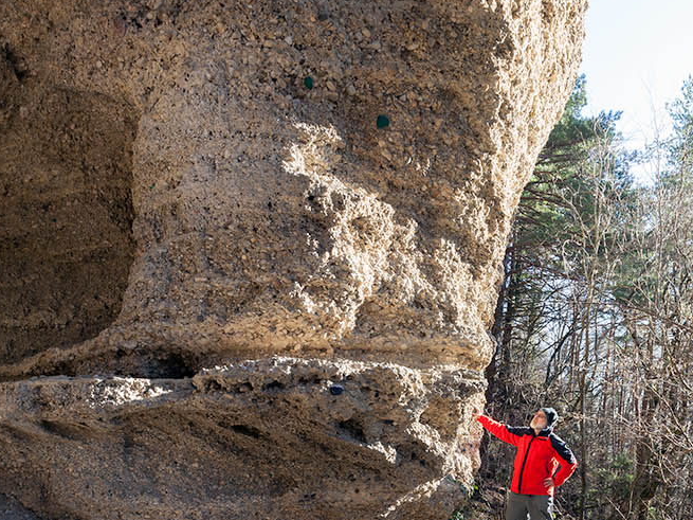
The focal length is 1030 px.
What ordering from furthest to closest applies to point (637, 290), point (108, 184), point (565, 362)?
point (565, 362)
point (637, 290)
point (108, 184)

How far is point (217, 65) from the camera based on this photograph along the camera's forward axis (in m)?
6.07

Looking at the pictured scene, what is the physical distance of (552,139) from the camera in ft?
57.0

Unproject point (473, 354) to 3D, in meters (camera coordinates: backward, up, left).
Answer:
(-6.72, -0.60, -0.78)

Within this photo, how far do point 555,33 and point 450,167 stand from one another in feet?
5.65

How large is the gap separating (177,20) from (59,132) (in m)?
1.45

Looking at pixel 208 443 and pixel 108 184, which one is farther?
pixel 108 184

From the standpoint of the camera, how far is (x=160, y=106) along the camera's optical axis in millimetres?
6148

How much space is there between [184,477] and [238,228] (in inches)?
58.6

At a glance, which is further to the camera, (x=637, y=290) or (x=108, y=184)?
(x=637, y=290)

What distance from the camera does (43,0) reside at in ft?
21.4

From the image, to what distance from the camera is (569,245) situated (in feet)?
52.4

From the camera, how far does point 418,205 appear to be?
656 cm

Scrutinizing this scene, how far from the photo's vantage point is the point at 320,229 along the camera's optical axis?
5.97 m

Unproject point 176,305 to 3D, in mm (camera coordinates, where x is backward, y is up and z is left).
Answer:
(-5942, -264, 1007)

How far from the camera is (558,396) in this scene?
1430cm

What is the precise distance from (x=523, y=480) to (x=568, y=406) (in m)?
6.30

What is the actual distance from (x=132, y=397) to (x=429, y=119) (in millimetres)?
2542

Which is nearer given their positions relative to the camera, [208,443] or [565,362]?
[208,443]

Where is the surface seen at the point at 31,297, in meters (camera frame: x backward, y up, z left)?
(-7.73, -0.28, 2.45)

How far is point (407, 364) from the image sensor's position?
20.9ft

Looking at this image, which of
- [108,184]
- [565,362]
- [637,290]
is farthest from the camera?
[565,362]

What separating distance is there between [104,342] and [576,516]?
359 inches
